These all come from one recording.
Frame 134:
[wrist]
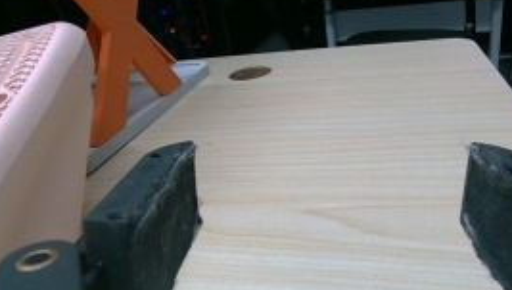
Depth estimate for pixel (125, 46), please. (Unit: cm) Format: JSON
{"estimate_cm": 34.6}
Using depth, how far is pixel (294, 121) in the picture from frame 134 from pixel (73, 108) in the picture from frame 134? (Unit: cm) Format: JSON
{"estimate_cm": 16.7}
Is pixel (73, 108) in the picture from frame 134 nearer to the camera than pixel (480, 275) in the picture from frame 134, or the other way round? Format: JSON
{"estimate": "pixel (480, 275) in the picture from frame 134"}
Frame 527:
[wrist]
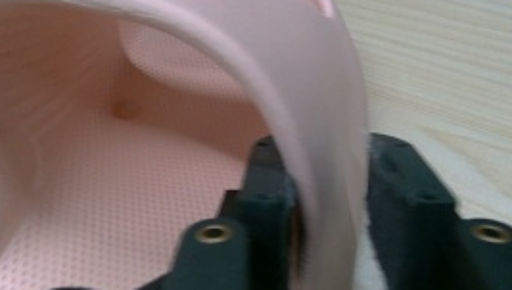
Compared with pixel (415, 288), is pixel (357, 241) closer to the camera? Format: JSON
{"estimate": false}
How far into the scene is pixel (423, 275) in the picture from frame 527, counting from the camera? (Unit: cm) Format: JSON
{"estimate_cm": 7.2}
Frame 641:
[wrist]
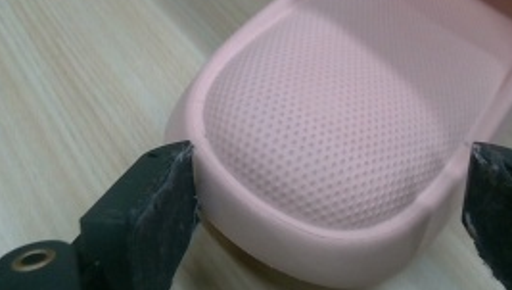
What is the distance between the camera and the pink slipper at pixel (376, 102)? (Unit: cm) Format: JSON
{"estimate_cm": 10.9}
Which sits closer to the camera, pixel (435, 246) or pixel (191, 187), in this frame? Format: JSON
{"estimate": "pixel (191, 187)"}
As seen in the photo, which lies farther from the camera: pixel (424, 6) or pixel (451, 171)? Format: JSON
{"estimate": "pixel (424, 6)"}
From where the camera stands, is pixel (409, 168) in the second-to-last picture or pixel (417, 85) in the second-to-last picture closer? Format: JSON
{"estimate": "pixel (409, 168) in the second-to-last picture"}
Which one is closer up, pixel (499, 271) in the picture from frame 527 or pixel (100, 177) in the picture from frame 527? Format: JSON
{"estimate": "pixel (499, 271) in the picture from frame 527"}
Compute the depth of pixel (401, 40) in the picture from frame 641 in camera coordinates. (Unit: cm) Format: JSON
{"estimate_cm": 13.3}
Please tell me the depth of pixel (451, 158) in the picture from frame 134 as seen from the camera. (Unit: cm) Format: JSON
{"estimate_cm": 24.6}
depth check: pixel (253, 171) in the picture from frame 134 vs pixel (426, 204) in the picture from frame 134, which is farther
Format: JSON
{"estimate": "pixel (253, 171) in the picture from frame 134"}
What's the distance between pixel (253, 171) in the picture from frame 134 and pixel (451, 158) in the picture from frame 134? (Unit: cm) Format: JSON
{"estimate_cm": 12.4}
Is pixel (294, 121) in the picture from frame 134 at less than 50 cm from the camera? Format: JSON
{"estimate": true}
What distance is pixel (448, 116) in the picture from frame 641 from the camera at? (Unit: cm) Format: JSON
{"estimate_cm": 11.1}
